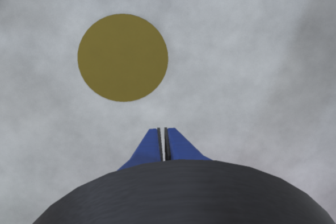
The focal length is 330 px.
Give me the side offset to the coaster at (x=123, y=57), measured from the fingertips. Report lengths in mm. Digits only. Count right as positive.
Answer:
-30
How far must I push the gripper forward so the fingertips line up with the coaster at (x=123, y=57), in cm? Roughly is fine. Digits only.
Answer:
27
